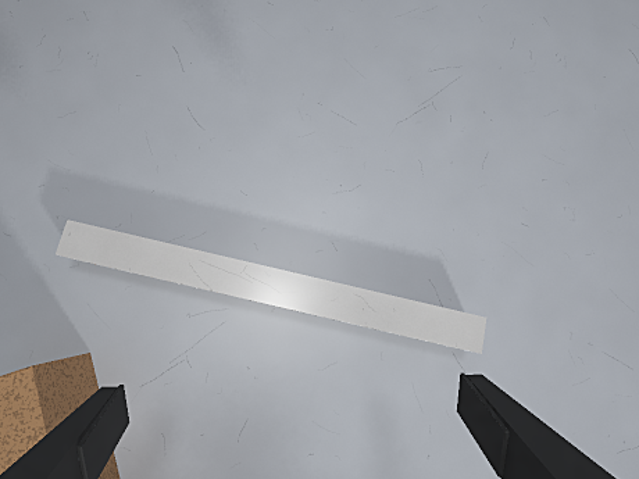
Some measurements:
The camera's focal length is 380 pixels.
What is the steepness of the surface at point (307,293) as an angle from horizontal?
About 0 degrees
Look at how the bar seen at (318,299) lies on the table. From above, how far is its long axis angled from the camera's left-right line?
About 12 degrees
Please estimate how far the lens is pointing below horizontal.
About 78 degrees
